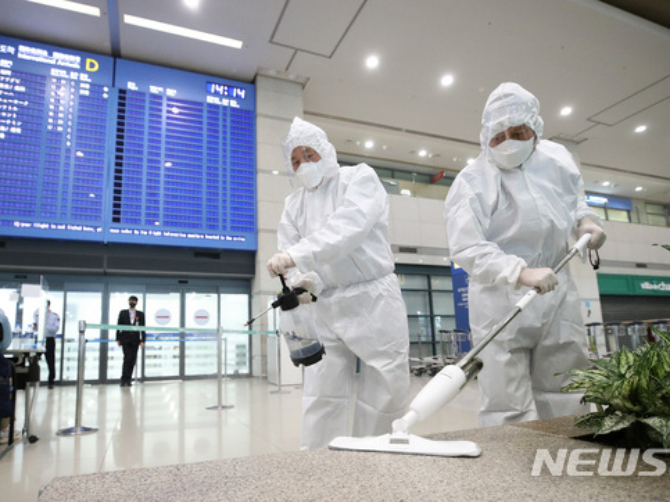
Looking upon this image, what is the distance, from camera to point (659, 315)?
13662mm

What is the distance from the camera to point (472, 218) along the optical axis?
1732 millimetres

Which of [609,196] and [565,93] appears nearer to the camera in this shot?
[565,93]

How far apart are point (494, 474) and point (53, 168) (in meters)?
6.71

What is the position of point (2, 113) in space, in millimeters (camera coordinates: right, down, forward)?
(-4495, -1866, 5597)

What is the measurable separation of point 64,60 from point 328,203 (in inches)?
245

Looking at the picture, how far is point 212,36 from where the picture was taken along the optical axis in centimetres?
651

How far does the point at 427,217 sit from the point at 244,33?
5310 millimetres

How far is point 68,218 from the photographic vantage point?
5.81 meters

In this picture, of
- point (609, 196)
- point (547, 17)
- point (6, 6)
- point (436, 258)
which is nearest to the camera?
point (6, 6)

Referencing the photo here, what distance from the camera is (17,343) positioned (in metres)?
3.92

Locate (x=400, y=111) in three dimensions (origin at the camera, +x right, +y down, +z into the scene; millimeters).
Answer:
(1261, -2754, 8894)

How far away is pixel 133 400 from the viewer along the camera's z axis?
4.86 m

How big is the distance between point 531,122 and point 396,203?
749 centimetres

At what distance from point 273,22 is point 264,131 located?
1625 mm

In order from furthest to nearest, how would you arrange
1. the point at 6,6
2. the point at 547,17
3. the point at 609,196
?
the point at 609,196 > the point at 547,17 > the point at 6,6

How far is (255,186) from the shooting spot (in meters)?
7.05

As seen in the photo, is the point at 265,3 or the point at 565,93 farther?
the point at 565,93

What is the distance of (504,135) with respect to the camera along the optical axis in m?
1.90

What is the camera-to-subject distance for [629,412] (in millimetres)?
866

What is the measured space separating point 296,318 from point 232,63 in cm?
629

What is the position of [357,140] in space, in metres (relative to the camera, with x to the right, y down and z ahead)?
(0.47, -2.47, 9.98)
